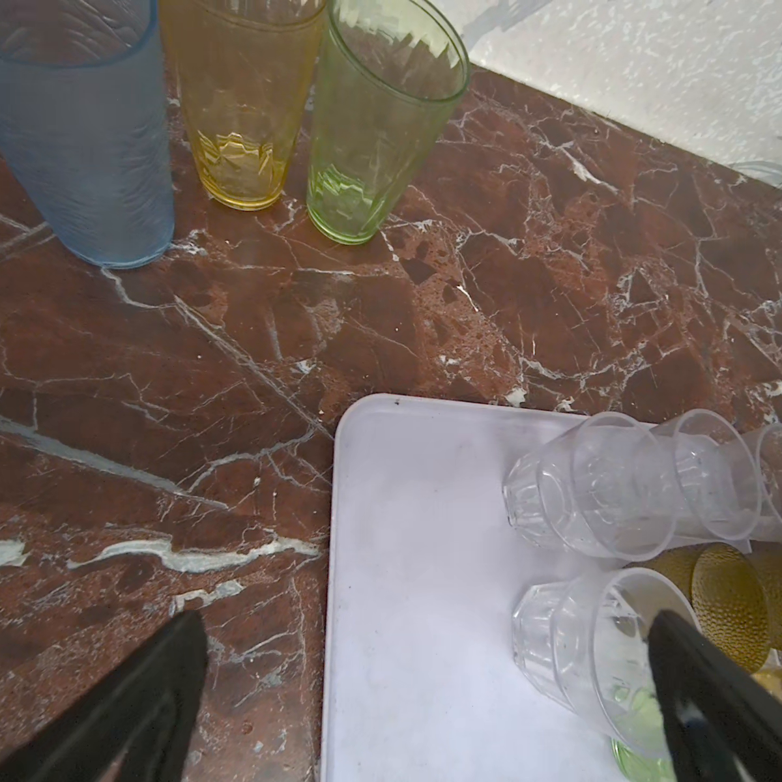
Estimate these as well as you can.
Operator: What distance is the tray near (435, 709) from the robot's fingertips? Reply in plain English.
Robot: About 22.0 cm straight-line.
Operator: How far should you strafe to line up with the tall frosted blue-grey tumbler? Reply in plain English.
Robot: Roughly 13.5 cm left for the tall frosted blue-grey tumbler.
Operator: How far does the hand need to go straight ahead to be even with the tall frosted blue-grey tumbler? Reply in plain English.
Robot: The tall frosted blue-grey tumbler is 13.2 cm ahead.
